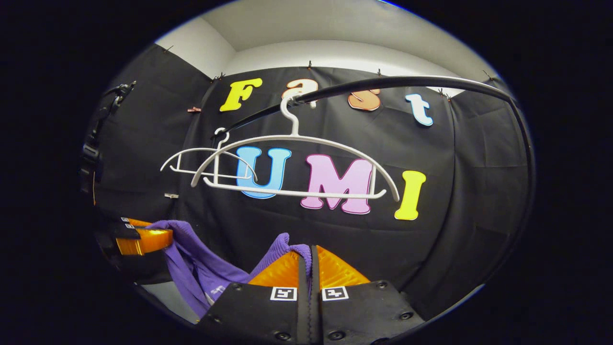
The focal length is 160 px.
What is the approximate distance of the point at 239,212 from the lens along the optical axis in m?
0.750

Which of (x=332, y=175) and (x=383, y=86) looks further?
(x=332, y=175)

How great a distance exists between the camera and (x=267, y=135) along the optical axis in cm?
78.4

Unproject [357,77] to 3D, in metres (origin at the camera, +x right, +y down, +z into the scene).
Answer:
(0.320, -0.717, 0.750)

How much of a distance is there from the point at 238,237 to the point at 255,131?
0.687 metres

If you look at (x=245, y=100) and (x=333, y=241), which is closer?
(x=333, y=241)

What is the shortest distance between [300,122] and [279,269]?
2.580 ft

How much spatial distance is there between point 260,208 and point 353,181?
48.5 cm

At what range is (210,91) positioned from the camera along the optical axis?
2.629 feet

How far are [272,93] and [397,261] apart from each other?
132.9 centimetres

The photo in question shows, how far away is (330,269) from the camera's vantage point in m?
0.092

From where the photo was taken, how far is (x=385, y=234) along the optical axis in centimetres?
64.1

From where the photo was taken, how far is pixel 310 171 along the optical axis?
2.451 feet

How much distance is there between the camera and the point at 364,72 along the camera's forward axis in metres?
0.751

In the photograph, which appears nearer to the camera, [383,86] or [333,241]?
[383,86]

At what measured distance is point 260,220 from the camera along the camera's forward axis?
2.391 ft

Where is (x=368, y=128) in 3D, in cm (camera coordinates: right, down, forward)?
(32.1, -28.7, 72.6)
